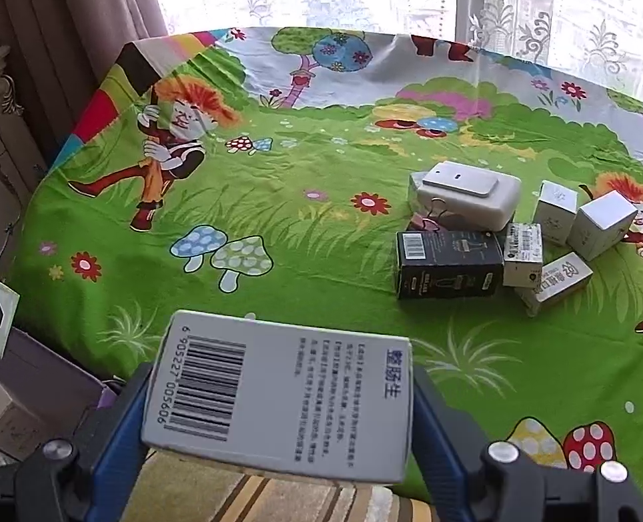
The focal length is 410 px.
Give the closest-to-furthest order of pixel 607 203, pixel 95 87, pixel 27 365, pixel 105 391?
pixel 105 391 → pixel 607 203 → pixel 27 365 → pixel 95 87

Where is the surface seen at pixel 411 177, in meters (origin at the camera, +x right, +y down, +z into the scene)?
(0.086, -0.080, 0.380)

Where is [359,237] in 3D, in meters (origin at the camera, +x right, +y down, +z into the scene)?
(0.035, -0.022, 0.374)

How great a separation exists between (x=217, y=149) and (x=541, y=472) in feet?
1.634

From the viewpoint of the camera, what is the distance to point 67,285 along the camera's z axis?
323mm

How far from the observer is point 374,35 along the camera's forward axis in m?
0.616

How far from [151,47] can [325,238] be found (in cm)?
38.0

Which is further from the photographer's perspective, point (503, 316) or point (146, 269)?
point (146, 269)

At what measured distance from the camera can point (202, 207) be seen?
0.414m

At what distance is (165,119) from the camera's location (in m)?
0.486

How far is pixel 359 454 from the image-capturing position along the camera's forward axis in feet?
0.289

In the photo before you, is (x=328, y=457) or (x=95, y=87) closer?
(x=328, y=457)

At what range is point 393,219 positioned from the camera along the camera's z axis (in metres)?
0.390

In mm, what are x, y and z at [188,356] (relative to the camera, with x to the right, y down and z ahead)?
(-34, 25, 100)

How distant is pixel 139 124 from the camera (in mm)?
461

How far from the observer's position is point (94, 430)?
7.5 centimetres

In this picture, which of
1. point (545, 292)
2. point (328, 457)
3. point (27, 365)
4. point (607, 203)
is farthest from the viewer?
point (27, 365)

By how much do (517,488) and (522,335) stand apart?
0.262 m

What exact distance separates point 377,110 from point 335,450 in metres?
0.537

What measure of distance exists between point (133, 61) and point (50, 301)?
1.100 feet

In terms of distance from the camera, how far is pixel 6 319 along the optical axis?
18.4cm

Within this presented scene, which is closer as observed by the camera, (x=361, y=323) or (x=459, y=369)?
(x=459, y=369)

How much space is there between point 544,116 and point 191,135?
1.649 ft
